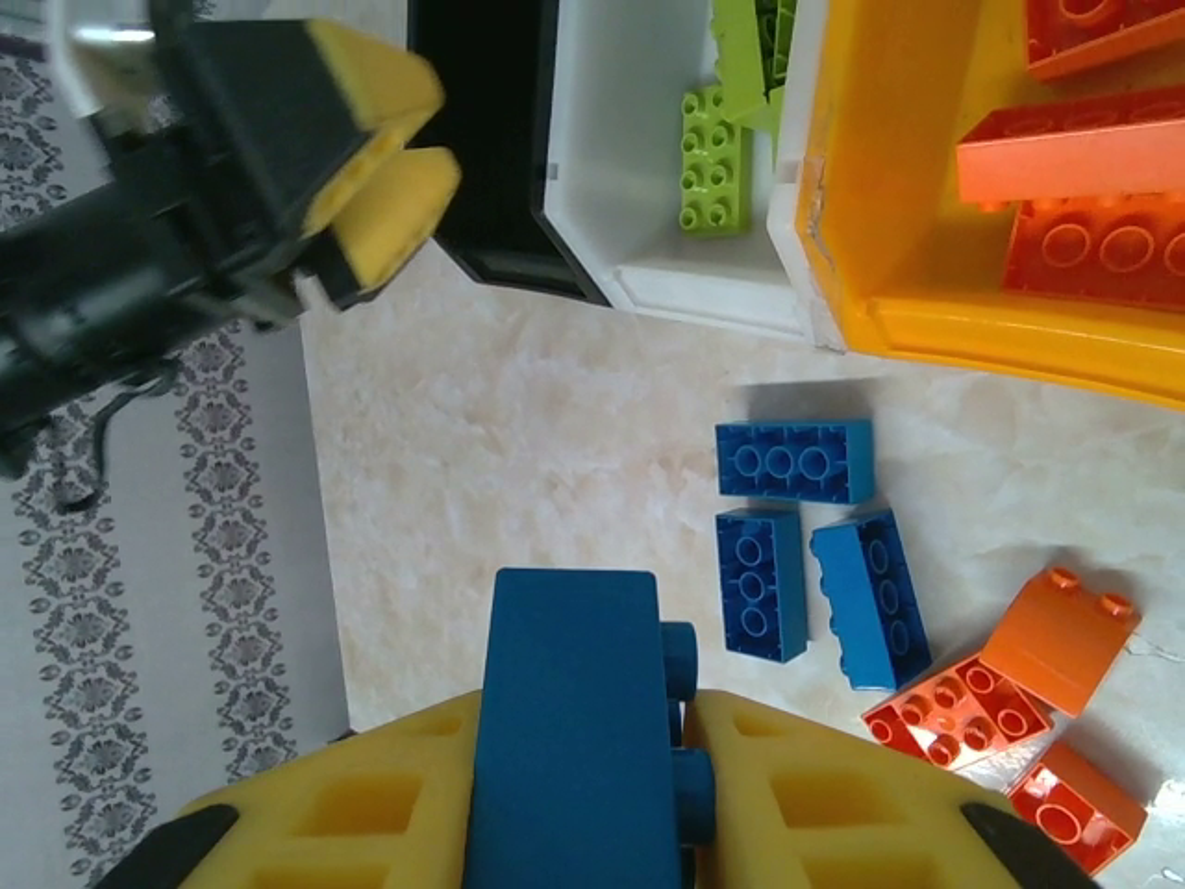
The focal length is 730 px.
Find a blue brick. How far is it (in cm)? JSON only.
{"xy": [878, 628], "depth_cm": 26.9}
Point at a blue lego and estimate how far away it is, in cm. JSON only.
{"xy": [763, 591], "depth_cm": 31.9}
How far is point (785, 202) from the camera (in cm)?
22.2
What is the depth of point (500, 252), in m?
0.391
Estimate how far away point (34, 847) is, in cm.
62.2
